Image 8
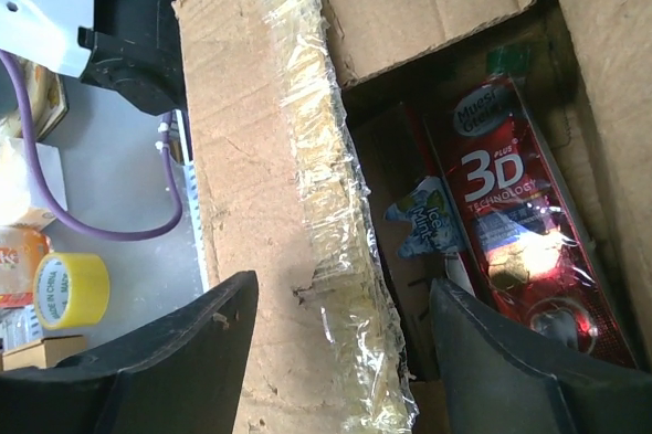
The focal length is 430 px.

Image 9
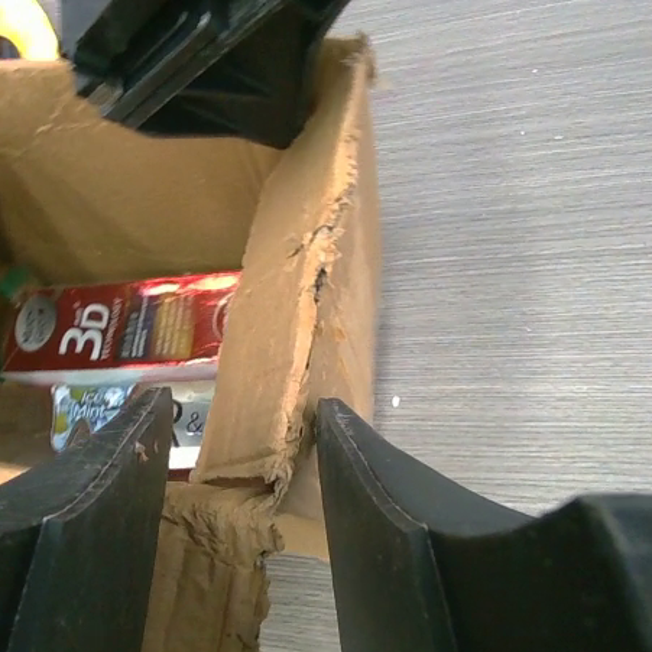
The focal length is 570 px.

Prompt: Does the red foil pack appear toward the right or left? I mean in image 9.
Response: left

